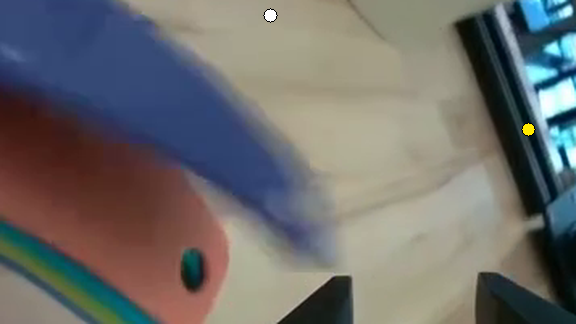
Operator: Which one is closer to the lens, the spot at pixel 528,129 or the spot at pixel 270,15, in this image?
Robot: the spot at pixel 270,15
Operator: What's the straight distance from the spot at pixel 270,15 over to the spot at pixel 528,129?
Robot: ~34.2 centimeters
